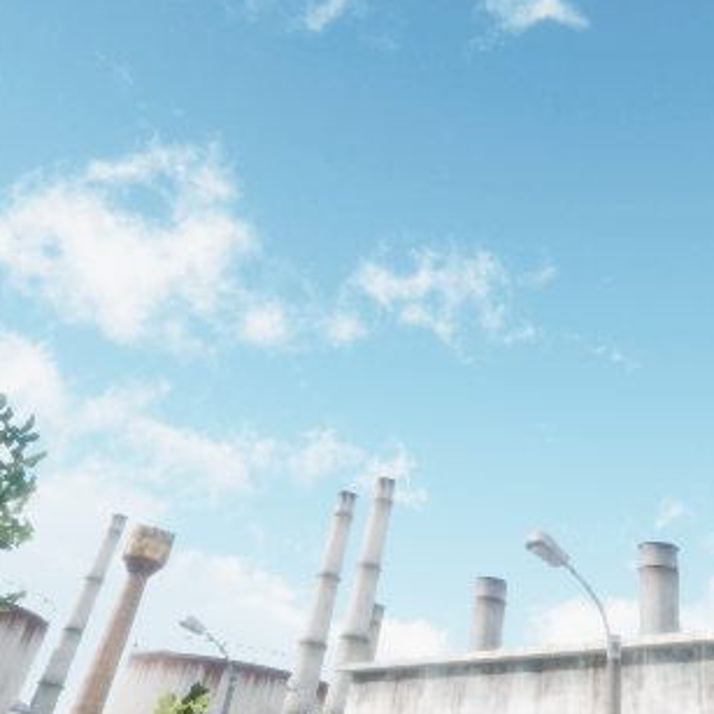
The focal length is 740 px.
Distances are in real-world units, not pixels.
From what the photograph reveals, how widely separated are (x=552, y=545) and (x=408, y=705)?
14.3 meters

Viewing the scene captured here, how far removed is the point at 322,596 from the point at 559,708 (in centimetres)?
5724

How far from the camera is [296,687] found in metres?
36.4

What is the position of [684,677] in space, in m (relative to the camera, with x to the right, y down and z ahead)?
(8.03, 7.72, 17.58)

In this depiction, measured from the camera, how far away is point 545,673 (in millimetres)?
21363

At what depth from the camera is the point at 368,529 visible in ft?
240

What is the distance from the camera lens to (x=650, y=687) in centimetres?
1830

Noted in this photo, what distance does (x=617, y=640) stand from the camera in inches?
568

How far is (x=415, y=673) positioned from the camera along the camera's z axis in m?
26.3

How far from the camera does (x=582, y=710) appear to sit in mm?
19776

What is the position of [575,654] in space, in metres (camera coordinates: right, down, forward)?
(6.26, 8.23, 20.67)

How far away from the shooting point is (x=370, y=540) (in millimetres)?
72228

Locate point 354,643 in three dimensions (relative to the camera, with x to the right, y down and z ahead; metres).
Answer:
(0.67, 24.65, 67.66)

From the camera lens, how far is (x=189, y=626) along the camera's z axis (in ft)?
89.7
